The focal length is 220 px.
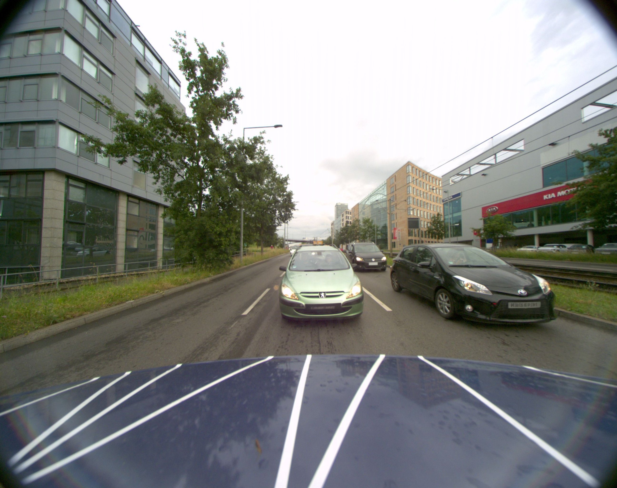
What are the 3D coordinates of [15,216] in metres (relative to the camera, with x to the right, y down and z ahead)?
(-20.85, -2.11, 15.38)

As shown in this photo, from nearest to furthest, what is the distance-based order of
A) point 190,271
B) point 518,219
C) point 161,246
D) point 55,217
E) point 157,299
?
point 157,299, point 190,271, point 55,217, point 161,246, point 518,219

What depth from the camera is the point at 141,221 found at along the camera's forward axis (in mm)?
22809

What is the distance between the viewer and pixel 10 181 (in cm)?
1549

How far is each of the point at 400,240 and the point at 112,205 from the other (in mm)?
74270

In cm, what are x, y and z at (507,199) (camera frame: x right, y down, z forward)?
(3401, -808, 3723)

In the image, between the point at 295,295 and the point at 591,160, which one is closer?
the point at 295,295

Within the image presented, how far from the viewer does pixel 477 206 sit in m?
43.9

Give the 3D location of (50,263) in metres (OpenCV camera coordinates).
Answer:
(-17.92, 1.16, 14.97)

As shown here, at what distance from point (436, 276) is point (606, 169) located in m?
25.7

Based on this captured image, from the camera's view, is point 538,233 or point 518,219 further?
point 518,219

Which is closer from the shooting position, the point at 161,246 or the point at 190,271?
the point at 190,271

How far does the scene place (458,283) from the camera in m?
4.00

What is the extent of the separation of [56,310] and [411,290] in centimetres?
924

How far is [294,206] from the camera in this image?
88.8 feet

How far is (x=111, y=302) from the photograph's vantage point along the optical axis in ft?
19.1

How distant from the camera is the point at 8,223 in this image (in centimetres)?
1536

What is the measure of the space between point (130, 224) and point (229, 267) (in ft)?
48.5

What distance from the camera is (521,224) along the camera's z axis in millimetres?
46247

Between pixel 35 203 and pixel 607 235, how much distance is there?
69082 millimetres

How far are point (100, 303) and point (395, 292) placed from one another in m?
8.38

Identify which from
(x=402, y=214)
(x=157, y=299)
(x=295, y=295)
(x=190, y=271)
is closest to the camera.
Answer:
(x=295, y=295)

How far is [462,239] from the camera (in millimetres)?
47858
